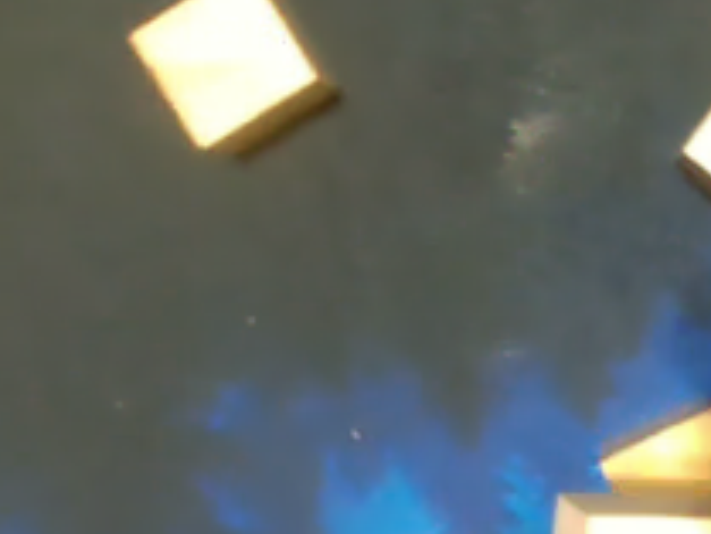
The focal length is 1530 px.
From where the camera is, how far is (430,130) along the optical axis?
0.37m

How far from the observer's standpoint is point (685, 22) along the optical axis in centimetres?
35.6

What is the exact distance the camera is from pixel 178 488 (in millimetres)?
378

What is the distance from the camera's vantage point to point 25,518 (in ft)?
1.26

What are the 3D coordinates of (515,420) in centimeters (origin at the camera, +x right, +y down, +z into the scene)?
(3.8, 3.7, 36.5)

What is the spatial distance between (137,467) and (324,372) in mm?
51

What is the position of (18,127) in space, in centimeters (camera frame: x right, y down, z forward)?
(-8.1, -3.4, 38.1)

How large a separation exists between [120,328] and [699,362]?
13.9 centimetres

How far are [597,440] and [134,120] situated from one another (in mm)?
135

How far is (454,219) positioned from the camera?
366 mm

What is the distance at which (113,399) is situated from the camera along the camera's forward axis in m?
0.38

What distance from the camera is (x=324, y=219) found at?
1.215 feet

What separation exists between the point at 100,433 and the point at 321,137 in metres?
0.09

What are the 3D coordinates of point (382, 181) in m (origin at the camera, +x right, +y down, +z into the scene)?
(0.007, -0.020, 0.368)

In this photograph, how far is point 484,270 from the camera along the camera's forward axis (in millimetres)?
365

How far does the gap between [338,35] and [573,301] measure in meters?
0.08

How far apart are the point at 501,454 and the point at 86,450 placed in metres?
0.10

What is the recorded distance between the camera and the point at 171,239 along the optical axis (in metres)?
0.38
